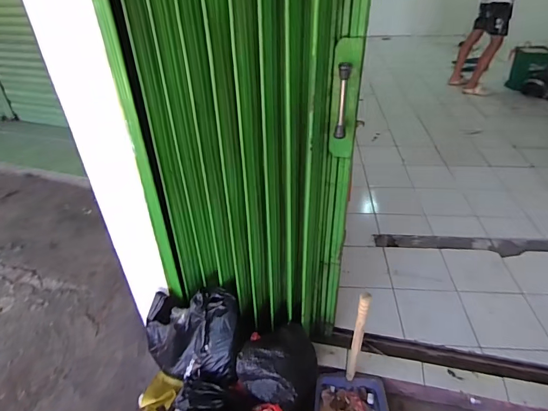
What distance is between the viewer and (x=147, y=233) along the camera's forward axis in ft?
4.867

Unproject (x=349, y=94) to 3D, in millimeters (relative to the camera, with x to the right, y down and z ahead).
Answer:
(201, -294, 994)

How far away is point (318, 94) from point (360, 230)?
51.84 inches

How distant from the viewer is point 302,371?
4.493 feet

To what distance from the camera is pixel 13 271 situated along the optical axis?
210.1 cm

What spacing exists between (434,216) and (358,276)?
693 mm

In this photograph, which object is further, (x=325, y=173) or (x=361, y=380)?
(x=361, y=380)

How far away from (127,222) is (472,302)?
5.054 ft

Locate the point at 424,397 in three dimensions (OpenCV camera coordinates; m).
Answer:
(0.613, 0.778, 1.517)

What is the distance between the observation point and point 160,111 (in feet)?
3.457

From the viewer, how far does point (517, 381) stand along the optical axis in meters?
1.459

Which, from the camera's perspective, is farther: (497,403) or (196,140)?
(497,403)

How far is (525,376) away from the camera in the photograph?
1.459 meters

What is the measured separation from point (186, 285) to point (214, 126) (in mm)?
686

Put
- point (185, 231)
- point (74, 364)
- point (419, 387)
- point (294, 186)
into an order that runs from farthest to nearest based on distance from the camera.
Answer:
1. point (74, 364)
2. point (419, 387)
3. point (185, 231)
4. point (294, 186)

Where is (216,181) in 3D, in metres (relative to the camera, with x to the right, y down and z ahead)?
(-0.181, -0.075, 1.167)

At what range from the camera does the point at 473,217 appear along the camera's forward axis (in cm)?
223.0

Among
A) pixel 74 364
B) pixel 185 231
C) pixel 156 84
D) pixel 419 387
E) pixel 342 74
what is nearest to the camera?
pixel 342 74

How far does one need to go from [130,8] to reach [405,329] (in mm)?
1528

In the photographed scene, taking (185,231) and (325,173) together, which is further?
(185,231)

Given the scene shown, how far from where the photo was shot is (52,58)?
981 mm

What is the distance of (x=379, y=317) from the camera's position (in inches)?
65.33

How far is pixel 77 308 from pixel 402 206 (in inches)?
75.81
